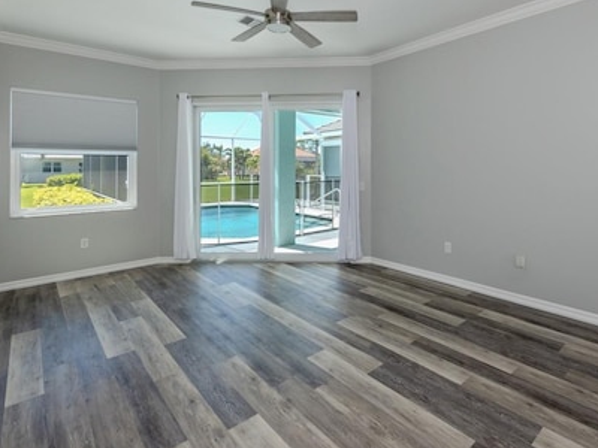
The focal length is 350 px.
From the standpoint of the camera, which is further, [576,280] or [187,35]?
[187,35]

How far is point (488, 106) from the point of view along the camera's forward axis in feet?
11.0

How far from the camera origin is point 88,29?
11.3ft

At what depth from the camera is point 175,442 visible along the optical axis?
188 centimetres

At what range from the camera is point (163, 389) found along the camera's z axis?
7.50ft

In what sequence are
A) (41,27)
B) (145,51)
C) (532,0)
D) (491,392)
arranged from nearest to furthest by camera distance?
(491,392) < (532,0) < (41,27) < (145,51)

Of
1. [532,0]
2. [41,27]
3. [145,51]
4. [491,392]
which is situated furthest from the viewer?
[145,51]

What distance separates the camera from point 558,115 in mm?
2912

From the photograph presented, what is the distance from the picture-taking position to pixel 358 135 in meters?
4.51

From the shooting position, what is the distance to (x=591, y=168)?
111 inches

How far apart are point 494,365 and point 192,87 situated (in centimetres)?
438

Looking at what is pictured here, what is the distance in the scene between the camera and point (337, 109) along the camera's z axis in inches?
183

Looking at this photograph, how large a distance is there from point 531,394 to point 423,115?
9.35 feet

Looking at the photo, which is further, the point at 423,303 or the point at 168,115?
the point at 168,115

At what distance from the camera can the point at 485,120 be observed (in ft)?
11.2

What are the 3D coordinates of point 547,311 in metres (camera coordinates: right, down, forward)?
(2.22, 0.74, 3.23)

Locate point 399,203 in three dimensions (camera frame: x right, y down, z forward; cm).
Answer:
(126, -29, 435)

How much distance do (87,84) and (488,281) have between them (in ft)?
16.3

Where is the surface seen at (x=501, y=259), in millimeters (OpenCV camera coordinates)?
(1998, 305, 3505)

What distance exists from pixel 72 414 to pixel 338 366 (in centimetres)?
152

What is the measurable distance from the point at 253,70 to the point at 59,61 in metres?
2.21

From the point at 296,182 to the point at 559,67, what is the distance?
11.0 feet

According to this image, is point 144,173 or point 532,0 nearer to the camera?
point 532,0
